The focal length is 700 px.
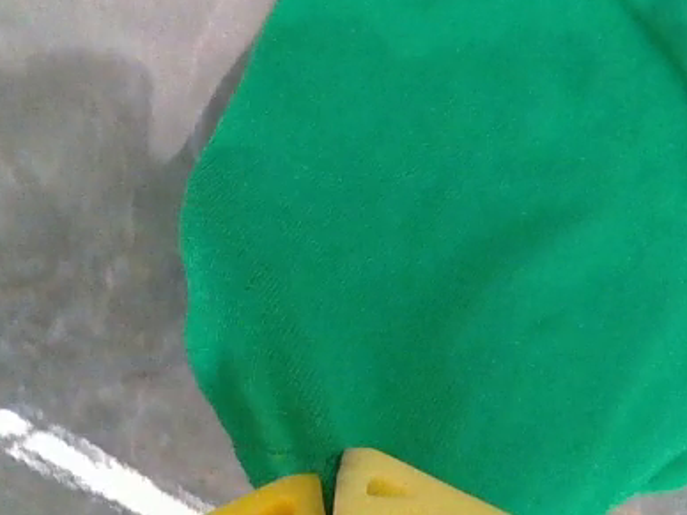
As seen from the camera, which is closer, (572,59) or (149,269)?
(149,269)

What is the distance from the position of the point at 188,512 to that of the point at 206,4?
108mm

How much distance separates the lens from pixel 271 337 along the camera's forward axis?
0.15m

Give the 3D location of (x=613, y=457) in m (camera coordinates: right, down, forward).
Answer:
(0.071, 0.053, 0.188)

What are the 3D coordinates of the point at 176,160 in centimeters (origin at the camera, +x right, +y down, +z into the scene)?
(-3.3, -1.9, 13.7)

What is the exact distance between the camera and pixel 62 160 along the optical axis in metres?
0.13

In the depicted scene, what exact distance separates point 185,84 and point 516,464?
0.12 meters

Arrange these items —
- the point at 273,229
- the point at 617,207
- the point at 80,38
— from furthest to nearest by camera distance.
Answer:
the point at 617,207 > the point at 273,229 > the point at 80,38

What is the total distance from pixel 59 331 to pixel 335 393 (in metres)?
0.06

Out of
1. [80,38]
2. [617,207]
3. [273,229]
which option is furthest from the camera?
[617,207]

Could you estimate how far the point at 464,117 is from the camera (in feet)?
0.52

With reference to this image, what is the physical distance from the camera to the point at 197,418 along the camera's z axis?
150 mm

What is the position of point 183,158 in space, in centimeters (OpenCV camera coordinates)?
(-3.2, -2.0, 13.8)

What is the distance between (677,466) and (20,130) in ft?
0.62

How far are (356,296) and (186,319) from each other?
3.8 cm

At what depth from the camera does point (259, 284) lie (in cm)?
14.7

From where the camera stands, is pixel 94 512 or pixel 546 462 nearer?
pixel 94 512

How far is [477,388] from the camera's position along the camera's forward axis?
0.17 m

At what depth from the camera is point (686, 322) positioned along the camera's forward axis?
191 mm

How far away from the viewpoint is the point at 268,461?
0.15m

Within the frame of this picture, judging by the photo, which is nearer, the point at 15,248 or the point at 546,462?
the point at 15,248

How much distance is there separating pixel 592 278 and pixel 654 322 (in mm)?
24

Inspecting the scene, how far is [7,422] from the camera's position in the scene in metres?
0.14
